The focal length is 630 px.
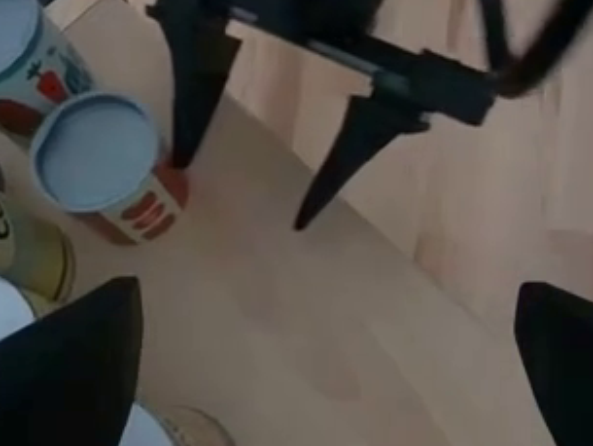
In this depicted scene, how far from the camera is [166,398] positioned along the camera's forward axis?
310 mm

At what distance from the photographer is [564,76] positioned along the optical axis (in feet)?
1.64

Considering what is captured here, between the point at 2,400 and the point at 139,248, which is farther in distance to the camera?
the point at 139,248

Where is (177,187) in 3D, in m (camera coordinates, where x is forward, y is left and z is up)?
(0.332, 0.063, 0.019)

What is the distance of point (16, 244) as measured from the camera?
0.28m

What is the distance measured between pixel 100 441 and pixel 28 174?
0.30 metres

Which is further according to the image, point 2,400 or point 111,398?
point 111,398

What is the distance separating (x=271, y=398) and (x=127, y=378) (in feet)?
0.71

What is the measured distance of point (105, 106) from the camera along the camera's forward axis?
30.3cm

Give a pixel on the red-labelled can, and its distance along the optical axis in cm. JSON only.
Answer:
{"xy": [100, 158], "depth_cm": 29.5}

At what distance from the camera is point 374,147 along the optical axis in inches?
10.66

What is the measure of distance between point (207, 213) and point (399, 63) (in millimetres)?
132

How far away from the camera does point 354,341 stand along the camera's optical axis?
310mm

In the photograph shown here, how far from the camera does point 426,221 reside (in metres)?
0.48

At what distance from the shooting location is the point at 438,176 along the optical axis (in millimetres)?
487

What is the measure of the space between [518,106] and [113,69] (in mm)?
311

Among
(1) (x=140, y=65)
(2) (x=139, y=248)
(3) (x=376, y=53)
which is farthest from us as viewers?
(1) (x=140, y=65)

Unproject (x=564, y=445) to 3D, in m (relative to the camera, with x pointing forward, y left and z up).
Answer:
(0.095, -0.040, -0.033)
